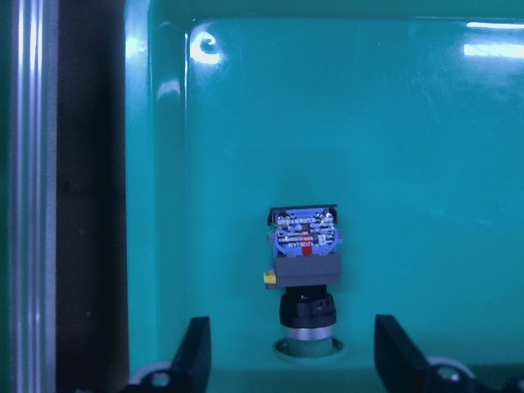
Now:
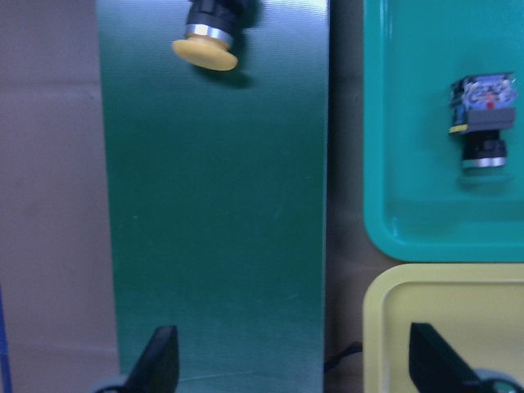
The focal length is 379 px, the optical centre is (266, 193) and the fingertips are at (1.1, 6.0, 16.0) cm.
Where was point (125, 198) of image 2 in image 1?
out of view
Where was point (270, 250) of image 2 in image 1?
out of view
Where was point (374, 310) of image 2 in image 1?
out of view
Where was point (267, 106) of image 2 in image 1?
out of view
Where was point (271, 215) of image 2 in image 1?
out of view
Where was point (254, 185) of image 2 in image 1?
out of view
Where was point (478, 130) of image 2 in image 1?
[293, 286]
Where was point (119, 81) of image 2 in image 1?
out of view
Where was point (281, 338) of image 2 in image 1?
out of view
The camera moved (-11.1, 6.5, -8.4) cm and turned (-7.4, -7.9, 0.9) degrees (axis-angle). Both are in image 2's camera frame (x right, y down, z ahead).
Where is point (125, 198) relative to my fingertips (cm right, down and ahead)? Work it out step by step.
Same point in image 1: out of view, so can't triangulate
Depth by eye ≈ 25.8 cm
Right of the camera = (x - centre x) * depth / focal length = (125 - 266) * 25.8 / 379 = -9.6 cm
Down from the camera = (y - centre y) * depth / focal length = (198 - 193) * 25.8 / 379 = 0.3 cm
Offset = (right, down, depth) - fingertips = (-9.6, 0.3, 25.8) - (1.1, 6.0, 16.0) = (-10.7, -5.7, 9.8) cm
Between the fingers? no
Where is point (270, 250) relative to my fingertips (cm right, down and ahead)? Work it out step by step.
Same point in image 1: out of view, so can't triangulate
Depth by eye ≈ 25.4 cm
Right of the camera = (x - centre x) * depth / focal length = (270 - 266) * 25.4 / 379 = 0.3 cm
Down from the camera = (y - centre y) * depth / focal length = (250 - 193) * 25.4 / 379 = 3.8 cm
Offset = (right, down, depth) - fingertips = (0.3, 3.8, 25.4) - (1.1, 6.0, 16.0) = (-0.8, -2.2, 9.4) cm
Between the fingers? no
